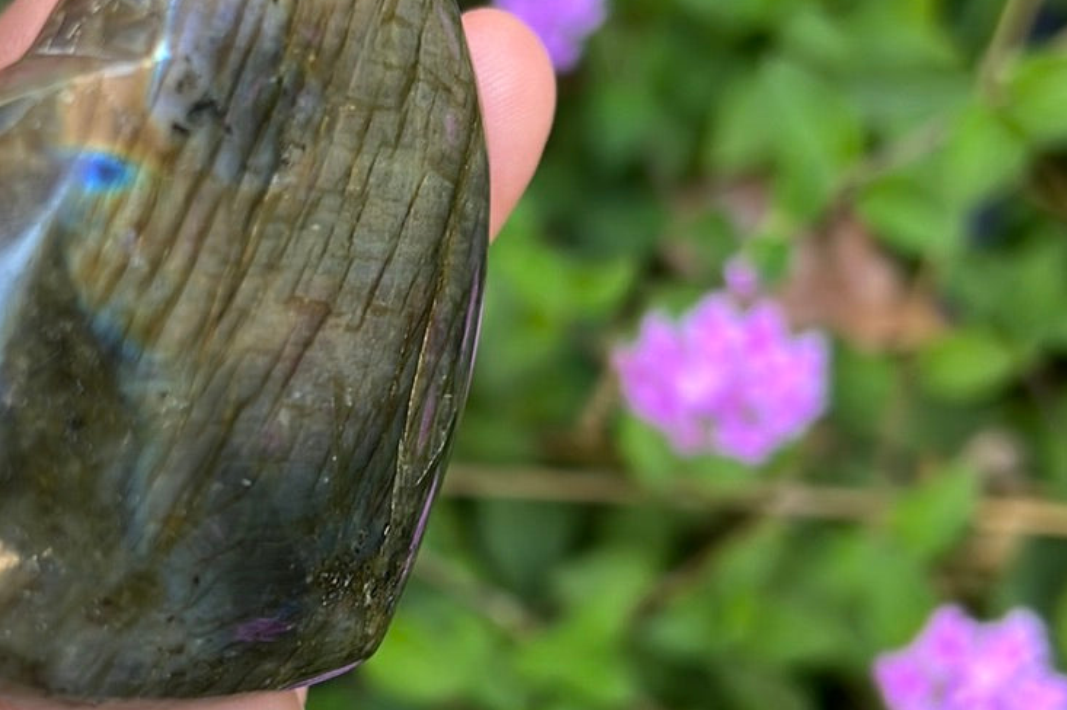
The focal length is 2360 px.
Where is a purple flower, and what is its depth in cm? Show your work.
Position in the image: (727, 374)
Edges: (613, 368), (828, 381)
Span in the image = √((828 − 613)² + (381 − 368)²) = 215 px
True span ≈ 2.4 cm
Distance from the camera = focal length × true span ÷ span in the image = 2360 × 2.4 ÷ 215 = 26.3 cm
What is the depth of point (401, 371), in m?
0.222
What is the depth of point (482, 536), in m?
0.297
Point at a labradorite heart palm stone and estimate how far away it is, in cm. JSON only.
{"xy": [172, 312], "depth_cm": 21.2}
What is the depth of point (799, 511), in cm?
28.5
